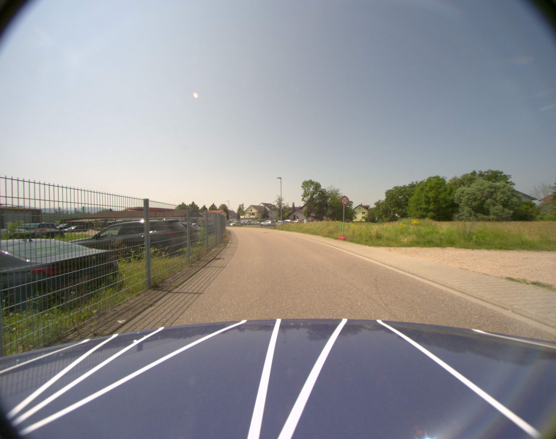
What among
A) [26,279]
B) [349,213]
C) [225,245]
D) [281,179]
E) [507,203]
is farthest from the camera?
[349,213]

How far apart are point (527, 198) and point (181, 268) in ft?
271

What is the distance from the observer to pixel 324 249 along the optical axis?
10.6 meters

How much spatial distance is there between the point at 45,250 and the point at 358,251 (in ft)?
32.0

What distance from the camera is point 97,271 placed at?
4.43 metres

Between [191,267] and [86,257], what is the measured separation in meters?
4.20

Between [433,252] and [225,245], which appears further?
[225,245]

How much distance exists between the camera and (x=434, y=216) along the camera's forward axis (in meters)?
42.7

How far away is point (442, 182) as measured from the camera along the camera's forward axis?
148 feet

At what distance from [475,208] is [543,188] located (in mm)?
15978

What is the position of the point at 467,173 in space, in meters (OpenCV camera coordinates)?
(48.17, -12.16, 49.87)

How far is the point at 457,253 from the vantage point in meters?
8.03

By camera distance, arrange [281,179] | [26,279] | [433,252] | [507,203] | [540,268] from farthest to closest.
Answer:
[507,203], [281,179], [433,252], [540,268], [26,279]

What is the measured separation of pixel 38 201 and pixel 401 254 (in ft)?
33.0

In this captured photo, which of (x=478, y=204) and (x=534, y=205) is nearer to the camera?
(x=478, y=204)

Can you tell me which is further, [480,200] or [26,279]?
[480,200]

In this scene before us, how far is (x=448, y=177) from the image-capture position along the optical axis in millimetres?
46750

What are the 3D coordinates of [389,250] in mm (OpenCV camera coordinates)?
(5110, 1324, 9030)

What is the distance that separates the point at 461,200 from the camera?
135 ft

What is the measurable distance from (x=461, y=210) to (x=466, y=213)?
5.85 ft

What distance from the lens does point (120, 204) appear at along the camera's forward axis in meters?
3.77

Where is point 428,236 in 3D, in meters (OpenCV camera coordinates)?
(7.84, 0.80, 10.23)

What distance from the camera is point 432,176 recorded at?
4836 centimetres
